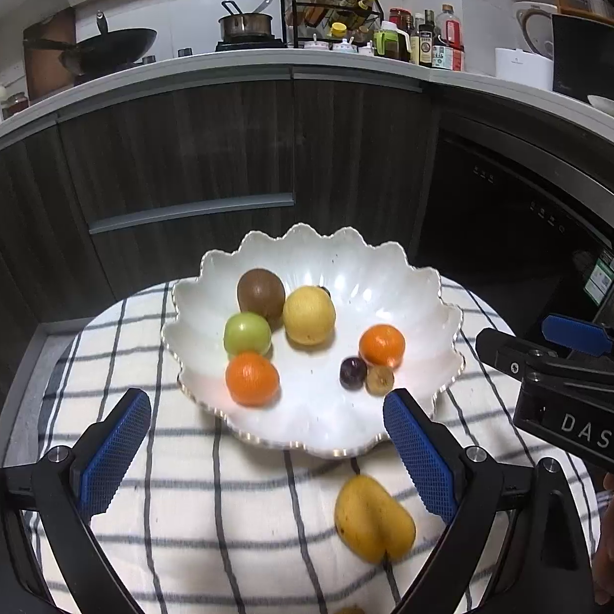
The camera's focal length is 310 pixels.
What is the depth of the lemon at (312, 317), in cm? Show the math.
Actual size: about 5.3 cm
Opposite edges: (281, 317), (335, 317)
Size in pixels = 335 - 281 = 54 px
Distance from the camera = focal length * actual size / size in pixels = 310 * 5.3 / 54 = 30.4 cm
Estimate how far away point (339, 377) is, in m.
0.278
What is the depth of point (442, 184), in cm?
67.6
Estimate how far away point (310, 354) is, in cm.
30.8
